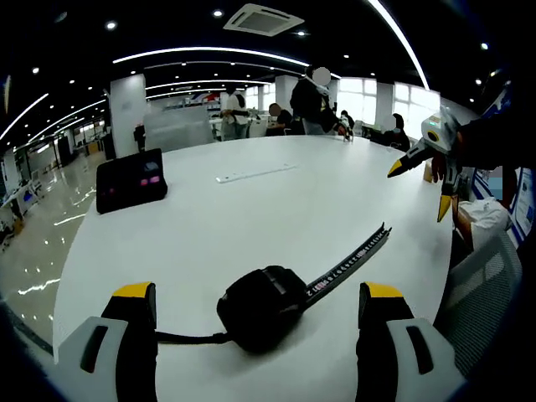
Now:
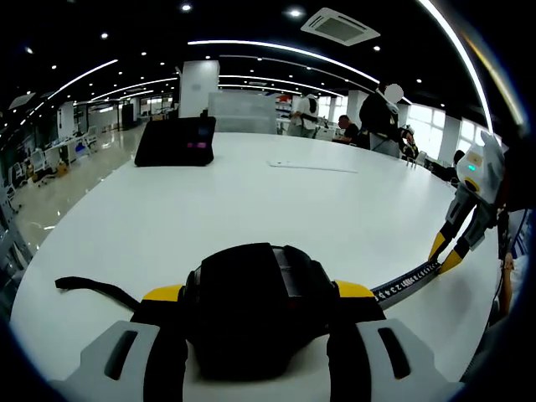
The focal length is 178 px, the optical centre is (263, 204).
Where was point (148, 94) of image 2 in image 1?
[80, 122]
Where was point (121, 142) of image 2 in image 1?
[63, 180]
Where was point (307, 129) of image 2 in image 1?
[241, 124]
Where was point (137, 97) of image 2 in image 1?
[70, 128]
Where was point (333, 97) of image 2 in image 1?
[260, 86]
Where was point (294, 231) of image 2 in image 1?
[262, 241]
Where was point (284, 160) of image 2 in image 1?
[230, 172]
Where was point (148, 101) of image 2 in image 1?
[81, 130]
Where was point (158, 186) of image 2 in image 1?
[132, 232]
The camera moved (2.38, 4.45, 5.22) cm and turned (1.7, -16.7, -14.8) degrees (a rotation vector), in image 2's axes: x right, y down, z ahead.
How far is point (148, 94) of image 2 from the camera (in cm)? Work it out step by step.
Same point in image 1: (80, 122)
Lens distortion: too large to triangulate
Depth by eye ≈ 424.2 cm
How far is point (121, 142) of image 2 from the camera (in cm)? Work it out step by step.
Same point in image 1: (63, 180)
Lens distortion: too large to triangulate
Depth by eye ≈ 341.4 cm
